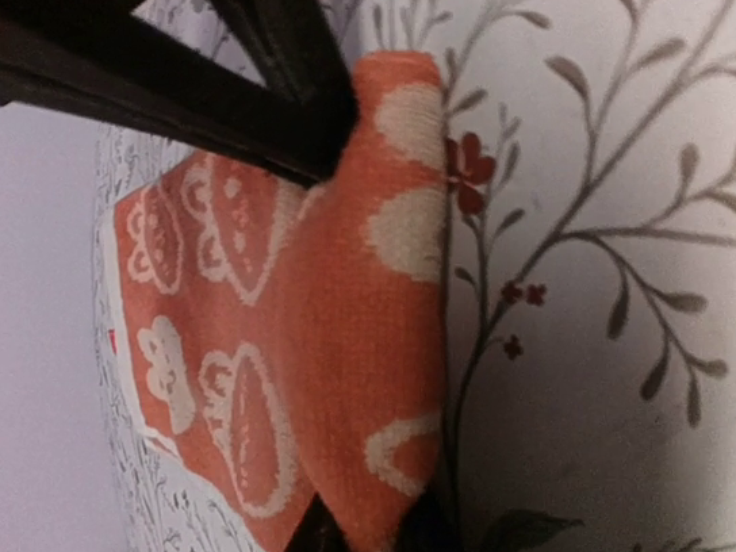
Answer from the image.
Prompt: Would you say the spot at (246, 210) sits under 30 centimetres away from the camera?
Response: yes

Prompt: Would you say the spot at (497, 6) sits under 9.8 centimetres away from the camera?
Response: yes

Prompt: Would you say the spot at (577, 150) sits under 5 centimetres away from the camera?
Response: no

Prompt: Would you say the spot at (276, 31) sits under 6.3 centimetres away from the camera?
Response: no

